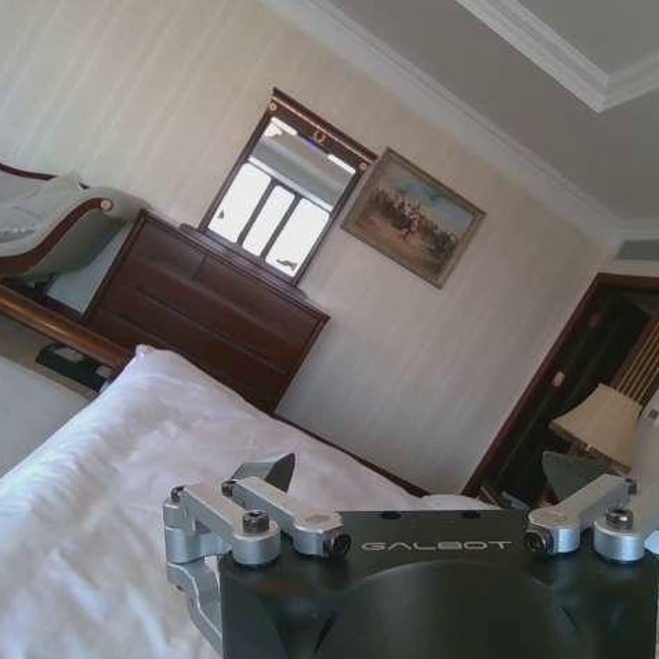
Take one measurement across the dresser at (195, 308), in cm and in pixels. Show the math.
True size ~ 110.7 cm
Edge pixels: (112, 267), (301, 361)
Apparent size = sqrt((301 - 112)**2 + (361 - 267)**2) = 211 px
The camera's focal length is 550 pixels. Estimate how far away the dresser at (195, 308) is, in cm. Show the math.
Distance from the camera = focal length * true size / apparent size = 550 * 110.7 / 211 = 288.6 cm
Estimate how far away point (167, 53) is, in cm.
309.7
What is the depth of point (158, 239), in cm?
284.5
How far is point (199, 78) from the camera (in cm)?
315.6
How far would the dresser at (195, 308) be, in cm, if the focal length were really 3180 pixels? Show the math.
Distance from the camera = focal length * true size / apparent size = 3180 * 110.7 / 211 = 1668.4 cm
